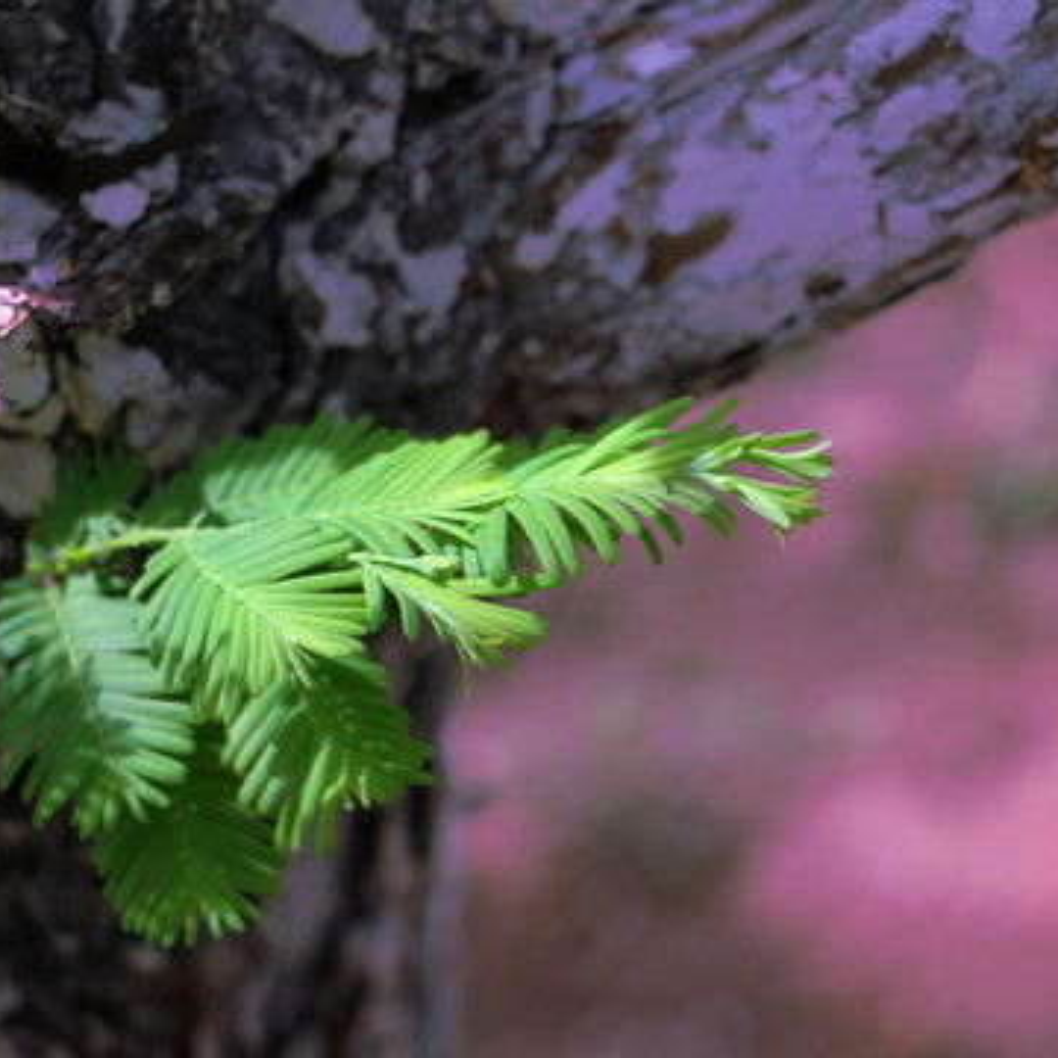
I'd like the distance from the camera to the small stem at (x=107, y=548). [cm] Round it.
I'd say 25 centimeters.

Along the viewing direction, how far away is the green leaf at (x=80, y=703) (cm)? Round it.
Depth: 24 centimeters.

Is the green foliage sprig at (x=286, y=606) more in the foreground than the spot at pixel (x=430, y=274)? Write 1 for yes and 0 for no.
1

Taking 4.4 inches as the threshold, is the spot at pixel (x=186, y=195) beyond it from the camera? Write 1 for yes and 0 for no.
1

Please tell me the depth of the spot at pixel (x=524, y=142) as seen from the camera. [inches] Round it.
It's 11 inches away.

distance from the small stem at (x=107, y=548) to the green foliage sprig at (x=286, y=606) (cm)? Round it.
Around 4 centimeters.

